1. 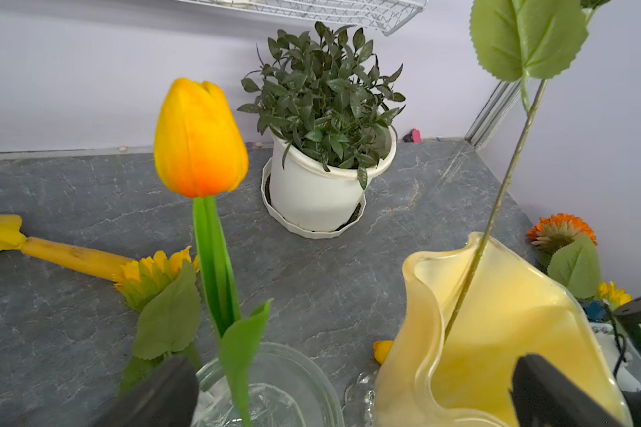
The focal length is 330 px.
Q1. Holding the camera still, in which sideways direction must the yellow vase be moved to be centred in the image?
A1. left

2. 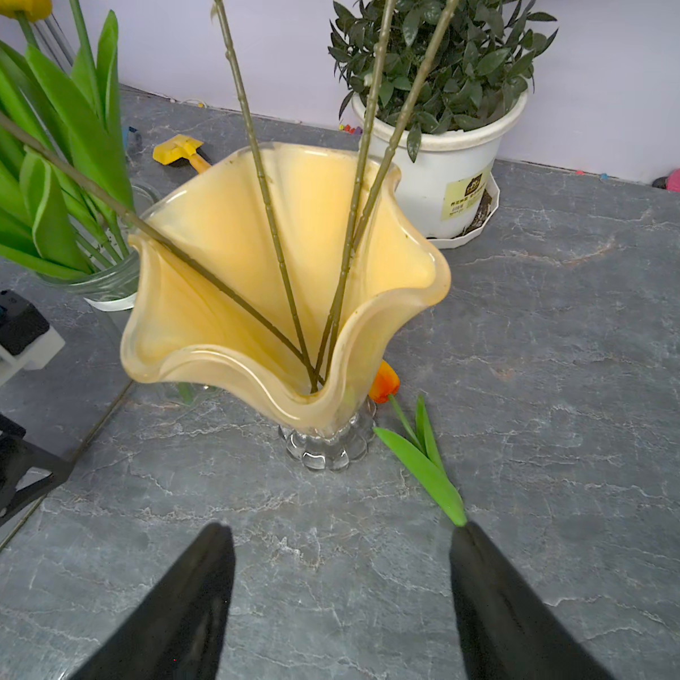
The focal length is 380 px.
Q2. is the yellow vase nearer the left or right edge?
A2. left

